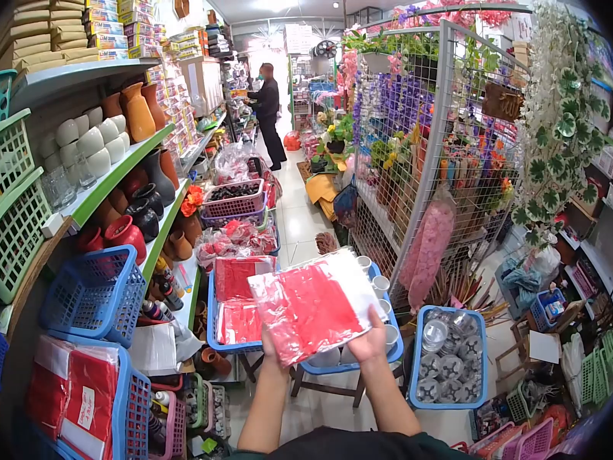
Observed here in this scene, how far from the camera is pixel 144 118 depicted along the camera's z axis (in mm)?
750

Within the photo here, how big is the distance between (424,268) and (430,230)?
0.19 metres

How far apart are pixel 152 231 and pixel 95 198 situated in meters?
0.38

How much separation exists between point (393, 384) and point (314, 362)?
31.1 centimetres

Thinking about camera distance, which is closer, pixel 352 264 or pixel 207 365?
pixel 352 264

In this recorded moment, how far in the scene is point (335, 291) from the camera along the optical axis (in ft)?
1.53

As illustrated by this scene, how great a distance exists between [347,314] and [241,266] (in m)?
0.63

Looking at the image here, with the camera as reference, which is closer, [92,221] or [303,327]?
[303,327]

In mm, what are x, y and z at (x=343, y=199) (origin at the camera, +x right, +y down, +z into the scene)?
(292, -239, 1815)

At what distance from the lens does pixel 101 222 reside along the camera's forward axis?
1.959ft

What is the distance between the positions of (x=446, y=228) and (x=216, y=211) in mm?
1321

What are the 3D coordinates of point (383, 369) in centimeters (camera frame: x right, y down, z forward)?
(14.7, 26.2, 36.9)

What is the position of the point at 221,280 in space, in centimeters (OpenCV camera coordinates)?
(-35.7, 21.5, 92.8)

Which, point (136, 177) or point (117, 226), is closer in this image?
point (117, 226)

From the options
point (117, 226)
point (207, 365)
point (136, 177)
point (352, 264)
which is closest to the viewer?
point (352, 264)

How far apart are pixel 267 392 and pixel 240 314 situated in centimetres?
55.5

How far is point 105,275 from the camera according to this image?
0.58m

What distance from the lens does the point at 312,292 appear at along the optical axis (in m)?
0.47

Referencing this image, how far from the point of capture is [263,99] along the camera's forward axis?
2.57 meters

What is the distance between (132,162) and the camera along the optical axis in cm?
67.9

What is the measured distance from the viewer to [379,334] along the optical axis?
1.302 feet

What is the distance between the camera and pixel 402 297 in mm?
1329

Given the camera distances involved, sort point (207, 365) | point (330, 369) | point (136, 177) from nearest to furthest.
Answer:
1. point (330, 369)
2. point (136, 177)
3. point (207, 365)
